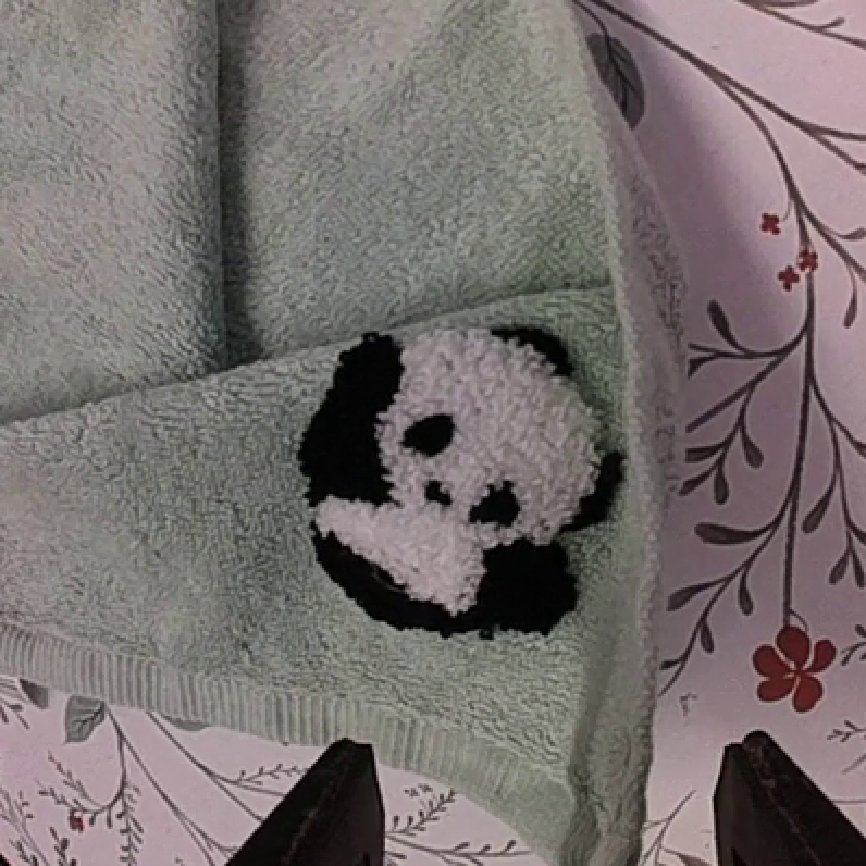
Prompt: If the towel at (281, 436) were picked up and set down at the panda at (451, 458), which way would it have moved across the image: left or right? Format: JSON
Response: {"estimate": "right"}

Prompt: what vertical direction in the picture gets the gripper away from the towel at (281, 436), down or up? Format: JSON
Response: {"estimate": "down"}

Prompt: Does a 110mm forward stroke of the gripper leave the fingertips short of the panda at (451, 458)? Format: JSON
Response: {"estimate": false}

